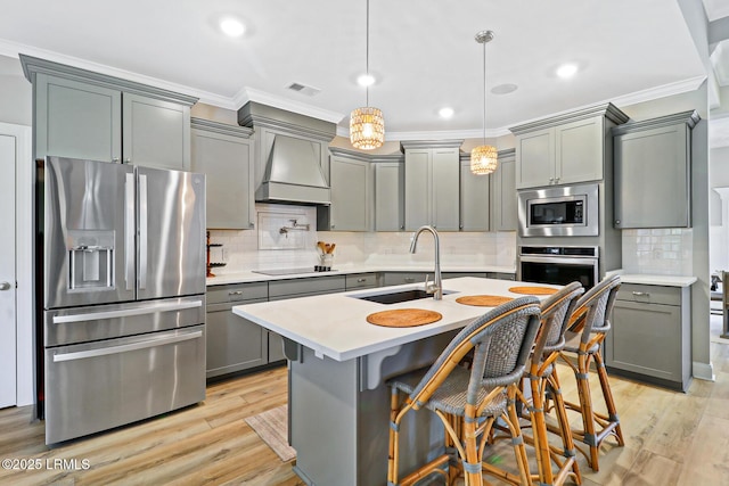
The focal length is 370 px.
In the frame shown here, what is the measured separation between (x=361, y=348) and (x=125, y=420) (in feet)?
7.13

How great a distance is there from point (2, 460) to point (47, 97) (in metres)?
2.31

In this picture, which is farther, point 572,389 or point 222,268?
point 222,268

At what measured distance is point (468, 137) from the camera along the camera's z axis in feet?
16.2

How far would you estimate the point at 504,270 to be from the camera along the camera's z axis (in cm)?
430

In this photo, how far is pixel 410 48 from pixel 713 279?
6134mm

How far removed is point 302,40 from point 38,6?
1603 mm

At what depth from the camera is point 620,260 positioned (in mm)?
3777

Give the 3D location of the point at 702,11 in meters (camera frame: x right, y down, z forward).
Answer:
(2.71, -1.86, 3.00)

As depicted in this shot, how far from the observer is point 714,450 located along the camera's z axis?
87.7 inches

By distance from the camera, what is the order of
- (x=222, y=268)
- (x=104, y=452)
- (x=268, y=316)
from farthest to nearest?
(x=222, y=268)
(x=104, y=452)
(x=268, y=316)

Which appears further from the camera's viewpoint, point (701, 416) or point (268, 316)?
point (701, 416)

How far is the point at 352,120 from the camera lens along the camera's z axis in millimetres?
2123

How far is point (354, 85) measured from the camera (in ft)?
11.5

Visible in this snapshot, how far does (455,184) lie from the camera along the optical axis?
470cm

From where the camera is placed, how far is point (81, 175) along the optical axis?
2367 millimetres

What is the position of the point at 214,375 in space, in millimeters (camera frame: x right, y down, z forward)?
(-1287, 1135, 3211)

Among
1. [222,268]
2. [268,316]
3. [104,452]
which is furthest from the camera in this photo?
[222,268]

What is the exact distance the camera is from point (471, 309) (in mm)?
1923

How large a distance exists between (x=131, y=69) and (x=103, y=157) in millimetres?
844

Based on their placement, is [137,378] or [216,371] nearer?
[137,378]

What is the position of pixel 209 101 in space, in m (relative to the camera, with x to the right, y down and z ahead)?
(-1.54, -1.40, 3.71)

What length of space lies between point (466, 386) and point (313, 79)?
2.87 metres
